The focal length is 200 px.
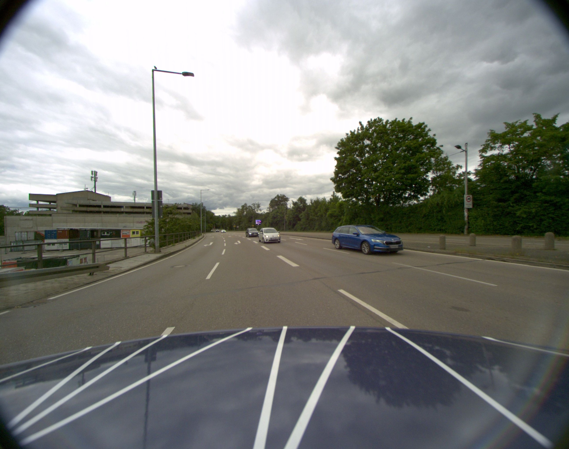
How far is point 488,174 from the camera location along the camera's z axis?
18239mm

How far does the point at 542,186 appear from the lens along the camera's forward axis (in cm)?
1424

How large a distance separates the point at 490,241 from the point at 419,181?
389 inches

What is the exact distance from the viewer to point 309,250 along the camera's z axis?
13.1m

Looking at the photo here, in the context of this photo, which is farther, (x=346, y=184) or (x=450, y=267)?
(x=346, y=184)

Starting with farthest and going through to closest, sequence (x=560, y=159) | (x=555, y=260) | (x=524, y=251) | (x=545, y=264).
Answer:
1. (x=560, y=159)
2. (x=524, y=251)
3. (x=555, y=260)
4. (x=545, y=264)

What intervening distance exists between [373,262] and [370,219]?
79.3ft

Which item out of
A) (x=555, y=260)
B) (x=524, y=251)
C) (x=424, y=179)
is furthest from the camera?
(x=424, y=179)

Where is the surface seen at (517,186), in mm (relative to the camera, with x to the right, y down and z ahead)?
(18036, -3164, 15525)

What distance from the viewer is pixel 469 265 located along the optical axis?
714cm

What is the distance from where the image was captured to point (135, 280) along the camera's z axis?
6.82 meters

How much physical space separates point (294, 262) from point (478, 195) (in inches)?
816

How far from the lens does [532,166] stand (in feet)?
50.1

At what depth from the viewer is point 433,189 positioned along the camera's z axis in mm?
26201

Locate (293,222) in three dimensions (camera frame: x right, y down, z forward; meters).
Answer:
(2.35, -1.32, 57.02)

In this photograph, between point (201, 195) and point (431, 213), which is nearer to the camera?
point (431, 213)

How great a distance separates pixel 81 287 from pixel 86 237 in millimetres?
74507

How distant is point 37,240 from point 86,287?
8656 cm

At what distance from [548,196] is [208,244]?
28488 millimetres

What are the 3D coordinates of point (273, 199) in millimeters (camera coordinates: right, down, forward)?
(-4617, -9992, 74201)

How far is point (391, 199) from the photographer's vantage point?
27.1 m

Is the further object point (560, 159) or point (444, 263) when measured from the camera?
point (560, 159)

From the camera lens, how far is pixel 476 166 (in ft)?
60.0
